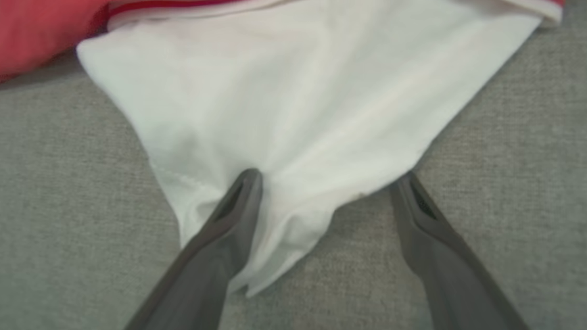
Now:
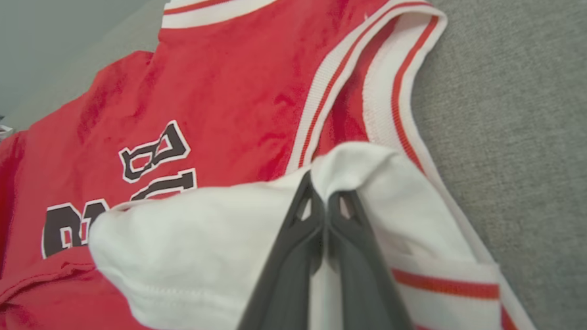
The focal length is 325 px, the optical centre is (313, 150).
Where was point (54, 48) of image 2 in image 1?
out of view
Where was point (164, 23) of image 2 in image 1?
out of view
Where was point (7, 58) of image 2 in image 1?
out of view
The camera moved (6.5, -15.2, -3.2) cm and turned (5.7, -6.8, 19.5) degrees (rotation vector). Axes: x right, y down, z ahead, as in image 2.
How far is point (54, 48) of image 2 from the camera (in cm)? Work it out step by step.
Match in image 1: out of view, so can't triangulate
Depth by eye ≈ 75.1 cm
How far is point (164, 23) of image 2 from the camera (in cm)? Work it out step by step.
Match in image 1: out of view, so can't triangulate
Depth by eye ≈ 21.9 cm
